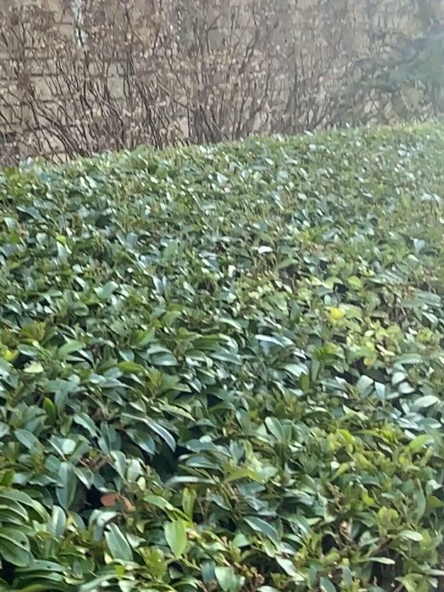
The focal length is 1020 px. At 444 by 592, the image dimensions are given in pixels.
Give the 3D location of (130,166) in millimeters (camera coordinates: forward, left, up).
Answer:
(3155, 286, 403)

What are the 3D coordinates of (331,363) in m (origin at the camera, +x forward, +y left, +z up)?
(2.30, -0.24, -0.15)

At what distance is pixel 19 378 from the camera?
1.91 m

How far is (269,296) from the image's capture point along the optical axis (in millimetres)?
2461

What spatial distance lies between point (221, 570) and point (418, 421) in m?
0.69

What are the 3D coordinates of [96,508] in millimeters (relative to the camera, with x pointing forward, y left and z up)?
(1720, 210, -353)

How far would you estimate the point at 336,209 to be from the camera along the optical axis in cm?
312

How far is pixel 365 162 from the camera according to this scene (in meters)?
3.68

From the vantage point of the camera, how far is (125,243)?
2.48 m

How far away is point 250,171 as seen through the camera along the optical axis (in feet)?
10.5

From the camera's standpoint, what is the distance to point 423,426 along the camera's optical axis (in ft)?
6.99

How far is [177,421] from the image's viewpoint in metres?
1.96

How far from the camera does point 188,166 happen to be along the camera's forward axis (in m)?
3.16
